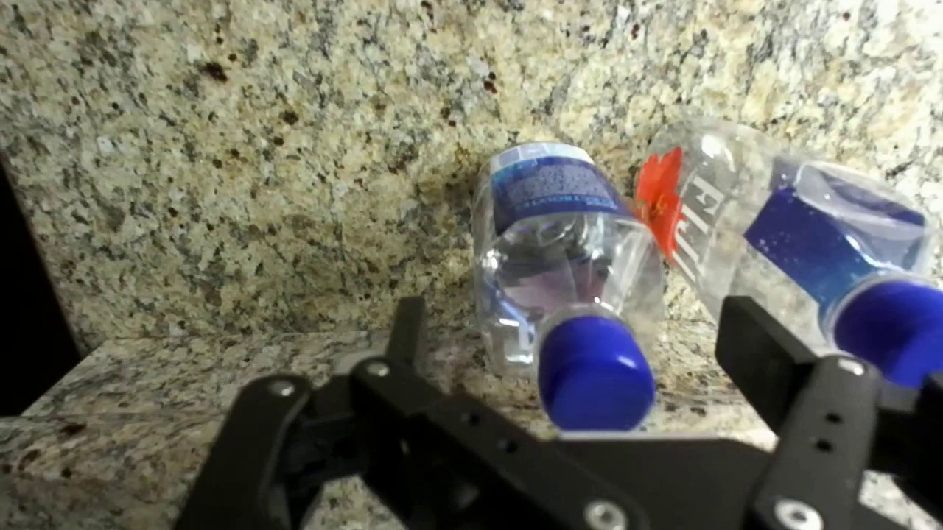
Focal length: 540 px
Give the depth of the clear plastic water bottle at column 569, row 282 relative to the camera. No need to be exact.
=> The distance from the camera to the clear plastic water bottle at column 569, row 282 comes out to 18 centimeters.
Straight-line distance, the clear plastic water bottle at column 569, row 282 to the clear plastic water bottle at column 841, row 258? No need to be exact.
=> The straight-line distance between the clear plastic water bottle at column 569, row 282 and the clear plastic water bottle at column 841, row 258 is 8 centimeters.
